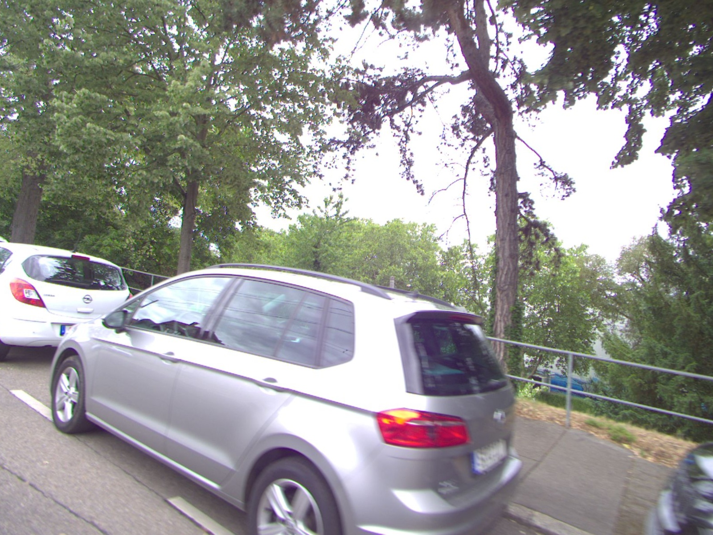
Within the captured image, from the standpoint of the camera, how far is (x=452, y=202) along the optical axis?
1307 cm

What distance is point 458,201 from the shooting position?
12.8 metres

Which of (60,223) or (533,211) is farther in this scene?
(60,223)

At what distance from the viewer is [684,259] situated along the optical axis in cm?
1322

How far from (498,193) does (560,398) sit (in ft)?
133

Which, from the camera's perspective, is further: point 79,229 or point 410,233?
point 410,233

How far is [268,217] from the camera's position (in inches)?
592

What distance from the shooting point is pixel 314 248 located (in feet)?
81.8

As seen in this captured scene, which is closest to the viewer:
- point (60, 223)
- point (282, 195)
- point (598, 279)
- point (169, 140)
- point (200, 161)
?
point (169, 140)

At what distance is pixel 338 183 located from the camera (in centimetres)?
1514

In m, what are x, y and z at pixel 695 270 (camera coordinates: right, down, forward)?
(10.64, 0.10, 13.38)

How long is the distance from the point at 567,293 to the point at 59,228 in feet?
119

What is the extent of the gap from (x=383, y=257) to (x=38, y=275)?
4901 centimetres

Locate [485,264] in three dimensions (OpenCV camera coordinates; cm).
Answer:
(1396, -34, 4709)

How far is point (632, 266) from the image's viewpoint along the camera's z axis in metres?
33.9

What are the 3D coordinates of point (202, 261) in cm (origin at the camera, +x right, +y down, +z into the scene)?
(-1044, -39, 3028)

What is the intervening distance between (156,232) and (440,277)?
3282 cm

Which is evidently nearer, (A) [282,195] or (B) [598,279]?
(A) [282,195]

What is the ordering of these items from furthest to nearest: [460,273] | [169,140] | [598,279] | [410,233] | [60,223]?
[410,233], [460,273], [598,279], [60,223], [169,140]

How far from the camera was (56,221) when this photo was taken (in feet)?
86.0

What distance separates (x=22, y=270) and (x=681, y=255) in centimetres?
1939

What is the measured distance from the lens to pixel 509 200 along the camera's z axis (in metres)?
9.85

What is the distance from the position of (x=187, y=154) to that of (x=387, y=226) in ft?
156
